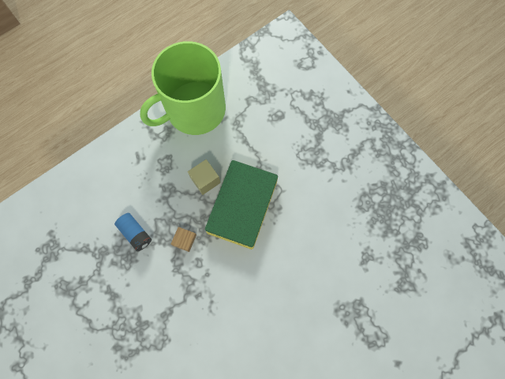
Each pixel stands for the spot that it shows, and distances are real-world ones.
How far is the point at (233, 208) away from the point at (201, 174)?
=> around 6.7 centimeters
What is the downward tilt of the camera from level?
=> around 74°
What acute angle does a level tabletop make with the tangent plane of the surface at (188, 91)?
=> around 0°
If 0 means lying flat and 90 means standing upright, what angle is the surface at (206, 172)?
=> around 0°
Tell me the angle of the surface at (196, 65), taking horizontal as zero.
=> around 90°
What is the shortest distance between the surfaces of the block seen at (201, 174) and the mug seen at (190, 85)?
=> around 5.3 centimeters
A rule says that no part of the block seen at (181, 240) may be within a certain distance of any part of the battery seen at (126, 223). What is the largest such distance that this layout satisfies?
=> around 2.8 centimeters
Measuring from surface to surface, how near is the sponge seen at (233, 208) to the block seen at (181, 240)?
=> around 1.5 centimeters
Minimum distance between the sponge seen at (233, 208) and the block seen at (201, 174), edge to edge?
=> around 0.7 centimeters
